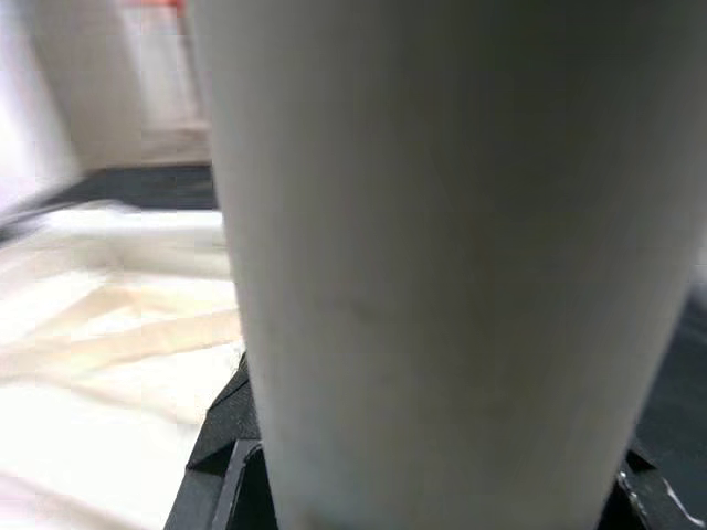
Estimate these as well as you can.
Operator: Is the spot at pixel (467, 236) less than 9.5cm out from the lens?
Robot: yes
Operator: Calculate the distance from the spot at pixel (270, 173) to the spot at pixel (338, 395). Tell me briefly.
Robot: Close to 2.7cm.
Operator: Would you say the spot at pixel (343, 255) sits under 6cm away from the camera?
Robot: yes
